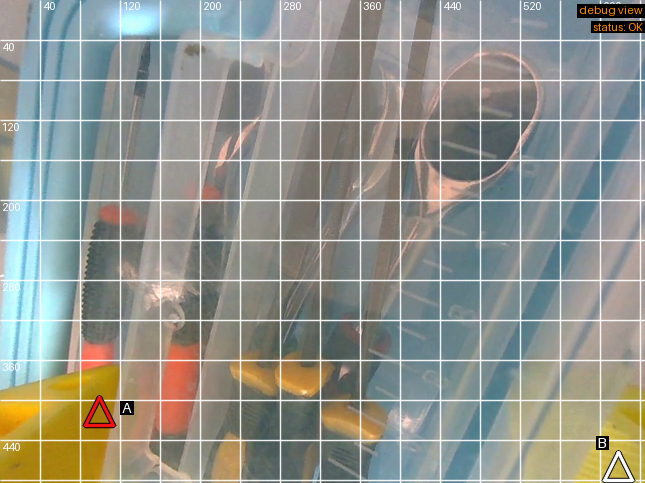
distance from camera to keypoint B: 6 cm
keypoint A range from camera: 8 cm
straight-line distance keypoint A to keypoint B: 9 cm
